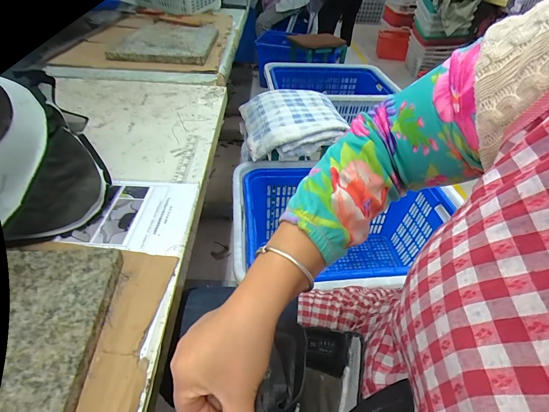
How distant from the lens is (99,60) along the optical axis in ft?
2.858

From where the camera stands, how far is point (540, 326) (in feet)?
0.388

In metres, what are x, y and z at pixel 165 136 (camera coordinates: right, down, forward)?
(-0.227, -0.144, 0.606)

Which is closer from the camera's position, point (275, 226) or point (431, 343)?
point (431, 343)

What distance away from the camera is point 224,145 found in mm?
1993

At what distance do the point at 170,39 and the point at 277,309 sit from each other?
42.23 inches

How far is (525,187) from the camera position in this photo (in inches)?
5.71

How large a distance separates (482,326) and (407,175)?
0.607ft

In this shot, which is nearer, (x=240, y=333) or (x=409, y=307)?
(x=409, y=307)

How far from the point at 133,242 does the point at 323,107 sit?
3.411 feet

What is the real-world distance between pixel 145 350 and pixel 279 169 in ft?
2.991

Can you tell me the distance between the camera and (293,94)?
4.266ft

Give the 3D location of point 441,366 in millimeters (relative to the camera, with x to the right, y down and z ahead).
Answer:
(81, 78, 141)

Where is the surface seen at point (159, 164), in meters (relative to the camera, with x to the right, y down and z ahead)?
(-0.209, -0.076, 0.532)

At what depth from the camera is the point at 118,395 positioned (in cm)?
26.6

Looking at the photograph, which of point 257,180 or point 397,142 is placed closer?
point 397,142

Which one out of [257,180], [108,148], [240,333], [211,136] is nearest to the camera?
[240,333]

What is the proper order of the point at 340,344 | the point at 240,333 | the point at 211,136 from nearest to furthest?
the point at 240,333 < the point at 340,344 < the point at 211,136

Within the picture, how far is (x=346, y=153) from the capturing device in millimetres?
292

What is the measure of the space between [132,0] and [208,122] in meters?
1.285

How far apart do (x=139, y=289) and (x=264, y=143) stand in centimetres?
80.7

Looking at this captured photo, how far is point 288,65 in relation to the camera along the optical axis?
6.647 ft

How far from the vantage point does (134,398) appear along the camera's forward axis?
0.874 feet
